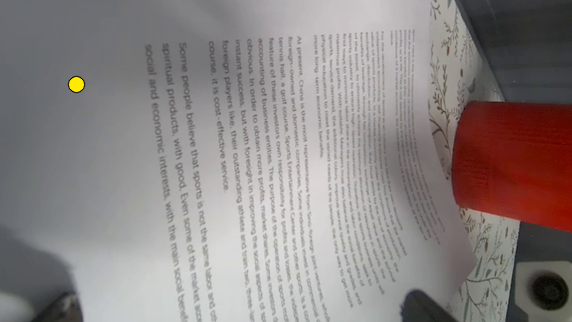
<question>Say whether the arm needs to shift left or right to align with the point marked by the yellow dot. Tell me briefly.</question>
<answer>Hmm, left.</answer>
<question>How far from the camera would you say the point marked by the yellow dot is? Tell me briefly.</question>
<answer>It's roughly 93 mm from the lens.</answer>
